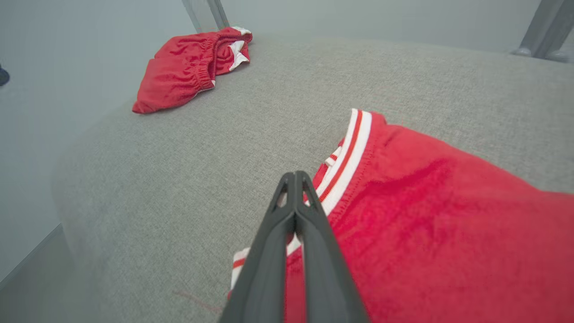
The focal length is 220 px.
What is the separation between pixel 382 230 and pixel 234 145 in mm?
157

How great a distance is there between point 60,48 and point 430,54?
765 millimetres

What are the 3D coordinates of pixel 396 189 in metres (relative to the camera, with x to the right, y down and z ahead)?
(0.068, 0.017, 0.134)

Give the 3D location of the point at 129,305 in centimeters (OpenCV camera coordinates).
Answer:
(-11.4, 10.5, 15.5)

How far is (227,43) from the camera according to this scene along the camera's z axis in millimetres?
366

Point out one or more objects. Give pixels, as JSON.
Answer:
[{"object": "garment", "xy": [448, 233]}]

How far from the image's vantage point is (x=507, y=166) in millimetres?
145

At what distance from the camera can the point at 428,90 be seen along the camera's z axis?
213mm

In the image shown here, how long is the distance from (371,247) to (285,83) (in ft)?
0.721

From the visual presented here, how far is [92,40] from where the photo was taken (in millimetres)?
540

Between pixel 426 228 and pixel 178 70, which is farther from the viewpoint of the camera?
pixel 178 70

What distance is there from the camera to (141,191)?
0.222 m

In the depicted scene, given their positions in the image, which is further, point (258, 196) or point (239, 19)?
point (239, 19)

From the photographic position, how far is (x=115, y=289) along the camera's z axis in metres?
0.166

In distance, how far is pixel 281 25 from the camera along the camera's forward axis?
0.718 meters

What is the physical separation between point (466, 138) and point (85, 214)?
0.363 meters

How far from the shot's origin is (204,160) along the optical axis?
22.5 centimetres

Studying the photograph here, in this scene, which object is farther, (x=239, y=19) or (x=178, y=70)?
(x=239, y=19)
